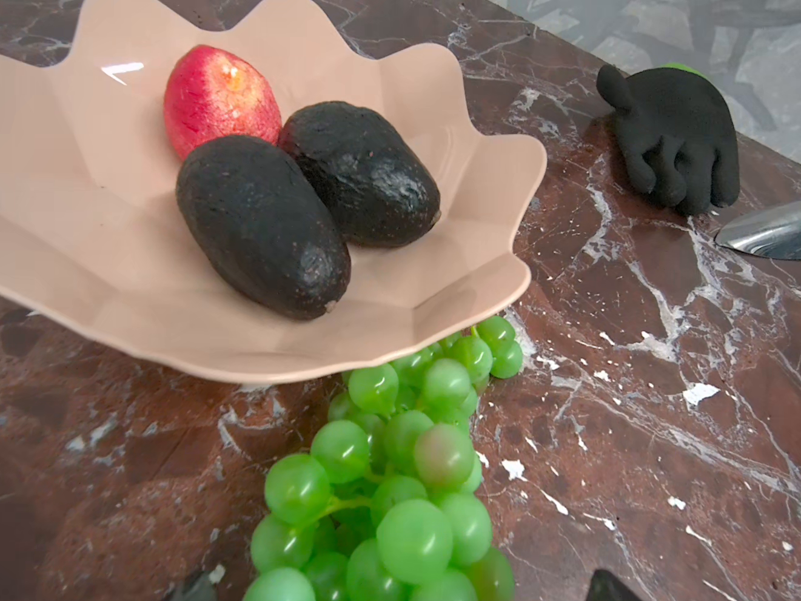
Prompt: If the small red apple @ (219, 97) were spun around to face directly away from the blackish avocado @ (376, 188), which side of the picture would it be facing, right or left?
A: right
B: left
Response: B

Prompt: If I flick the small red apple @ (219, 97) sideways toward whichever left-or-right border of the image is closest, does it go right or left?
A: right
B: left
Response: B

